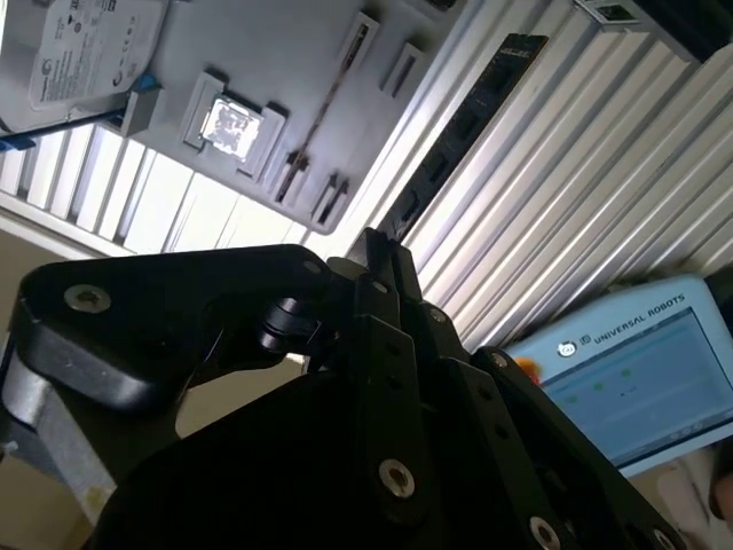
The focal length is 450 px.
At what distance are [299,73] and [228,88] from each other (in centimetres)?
5.3

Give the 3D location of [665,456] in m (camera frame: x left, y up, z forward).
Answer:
(-0.317, -0.192, 0.472)

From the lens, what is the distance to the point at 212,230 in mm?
385

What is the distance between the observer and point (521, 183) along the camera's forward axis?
36.5 centimetres

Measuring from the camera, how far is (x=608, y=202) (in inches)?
14.67

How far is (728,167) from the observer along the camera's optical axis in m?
0.359

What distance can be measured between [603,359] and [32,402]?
17.25 inches

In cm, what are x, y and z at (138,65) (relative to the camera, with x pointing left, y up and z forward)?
(15.0, 13.7, 29.5)

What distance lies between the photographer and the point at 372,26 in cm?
28.7

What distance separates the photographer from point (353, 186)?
1.181 ft

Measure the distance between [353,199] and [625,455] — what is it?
1.289 ft

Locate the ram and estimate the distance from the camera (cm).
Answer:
[458,138], 15.0 cm

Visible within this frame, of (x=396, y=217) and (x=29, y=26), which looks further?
(x=29, y=26)

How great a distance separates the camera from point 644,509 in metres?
0.082

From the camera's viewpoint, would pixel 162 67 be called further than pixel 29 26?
Yes

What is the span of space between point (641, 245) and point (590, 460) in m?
0.367

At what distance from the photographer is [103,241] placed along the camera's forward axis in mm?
390

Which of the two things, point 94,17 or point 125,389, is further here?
point 94,17
